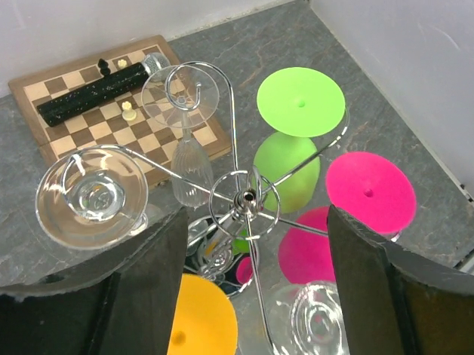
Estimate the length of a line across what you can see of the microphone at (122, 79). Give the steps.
Real size ~ 22.9 cm
Edges: (42, 117), (167, 59)
Size in the image = sqrt((167 - 42)**2 + (117 - 59)**2) = 138 px
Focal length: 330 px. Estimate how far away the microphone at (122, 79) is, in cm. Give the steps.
Depth = focal length * real size / size in the image = 330 * 22.9 / 138 = 54.8 cm
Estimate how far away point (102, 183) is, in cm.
21.8
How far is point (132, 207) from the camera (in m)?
0.22
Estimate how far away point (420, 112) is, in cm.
74.5
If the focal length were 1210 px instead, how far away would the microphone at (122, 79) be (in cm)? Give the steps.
Depth = focal length * real size / size in the image = 1210 * 22.9 / 138 = 200.8 cm
